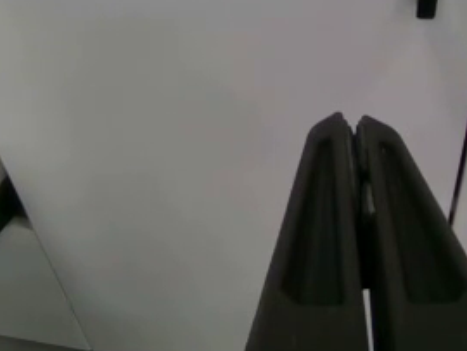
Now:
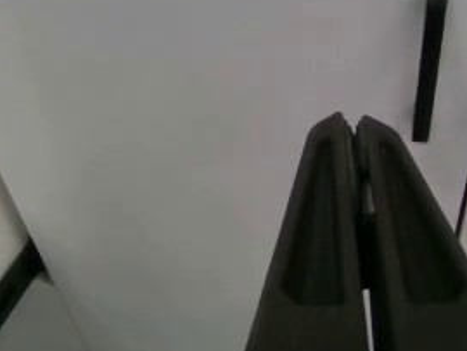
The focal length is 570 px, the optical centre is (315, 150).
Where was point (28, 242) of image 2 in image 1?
[4, 179]
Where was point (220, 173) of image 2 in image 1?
[206, 78]
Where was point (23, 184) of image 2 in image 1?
out of view
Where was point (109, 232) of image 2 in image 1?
[88, 159]
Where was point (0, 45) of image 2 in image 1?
out of view
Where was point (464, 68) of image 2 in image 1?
out of view
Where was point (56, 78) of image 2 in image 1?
out of view
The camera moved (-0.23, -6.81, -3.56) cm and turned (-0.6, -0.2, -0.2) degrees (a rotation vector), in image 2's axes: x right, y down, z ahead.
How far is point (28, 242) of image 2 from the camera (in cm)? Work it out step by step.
Match in image 1: (4, 179)
Lens distortion: small
Without the rotation = (4, 179) rotated by (0.6, 0.2, 0.2) degrees = (7, 172)
Disparity in y = 172 - 242 = -70 px
Pixels from centre = 172 - 150 = 22 px
Depth = (focal length · move down - pixels from centre · move ahead) / disparity = (570 · (-6.81) - 22 · (-3.56)) / (-70) = (-3881.7 - (-78.32)) / (-70) = -3803.38 / (-70) = 54.3 cm
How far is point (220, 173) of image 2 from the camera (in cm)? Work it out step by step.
Match in image 1: (206, 78)
Lens distortion: small
Without the rotation = (206, 78) rotated by (0.6, 0.2, 0.2) degrees = (208, 72)
Disparity in y = 72 - 173 = -101 px
Pixels from centre = 72 - 150 = -78 px
Depth = (focal length · move down - pixels from centre · move ahead) / disparity = (570 · (-6.81) - (-78) · (-3.56)) / (-101) = (-3881.7 - 277.68) / (-101) = -4159.38 / (-101) = 41.2 cm
